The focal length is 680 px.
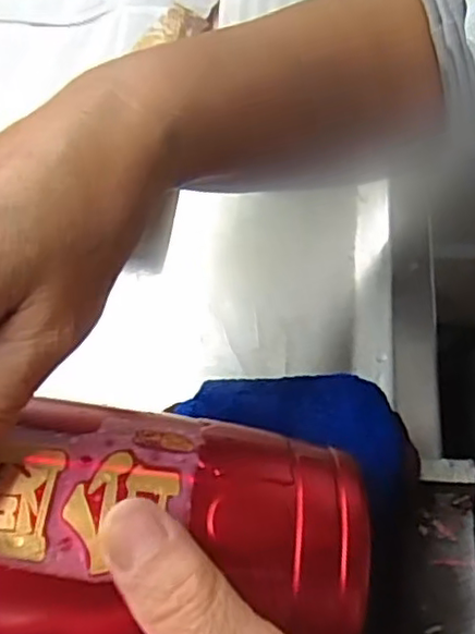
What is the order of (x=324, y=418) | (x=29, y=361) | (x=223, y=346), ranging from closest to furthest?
(x=29, y=361) → (x=324, y=418) → (x=223, y=346)

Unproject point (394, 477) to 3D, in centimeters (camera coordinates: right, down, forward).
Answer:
(6.5, 6.5, 28.4)

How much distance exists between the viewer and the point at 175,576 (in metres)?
0.181

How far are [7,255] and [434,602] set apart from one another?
0.743ft

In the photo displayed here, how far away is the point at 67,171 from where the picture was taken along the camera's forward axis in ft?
0.603

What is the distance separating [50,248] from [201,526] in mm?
95

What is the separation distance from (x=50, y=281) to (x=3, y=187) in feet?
0.090

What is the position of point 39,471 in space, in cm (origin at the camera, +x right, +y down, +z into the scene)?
(-5.7, 4.4, 20.6)

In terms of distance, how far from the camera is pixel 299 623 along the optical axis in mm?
215

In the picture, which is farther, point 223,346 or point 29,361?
point 223,346

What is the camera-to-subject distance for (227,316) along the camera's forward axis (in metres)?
0.383

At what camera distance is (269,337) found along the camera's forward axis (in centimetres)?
37.2

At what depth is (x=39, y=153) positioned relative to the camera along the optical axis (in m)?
0.185

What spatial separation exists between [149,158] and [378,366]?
19.9cm

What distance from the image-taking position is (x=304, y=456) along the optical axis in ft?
0.787

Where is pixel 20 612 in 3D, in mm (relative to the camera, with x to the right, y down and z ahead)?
(-61, 83, 206)

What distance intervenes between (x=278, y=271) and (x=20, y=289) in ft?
0.790

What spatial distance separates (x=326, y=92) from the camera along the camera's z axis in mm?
241

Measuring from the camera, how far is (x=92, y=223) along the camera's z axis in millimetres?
186

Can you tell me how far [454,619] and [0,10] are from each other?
1.675ft

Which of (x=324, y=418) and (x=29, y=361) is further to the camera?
(x=324, y=418)

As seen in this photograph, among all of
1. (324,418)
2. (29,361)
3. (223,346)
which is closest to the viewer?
(29,361)
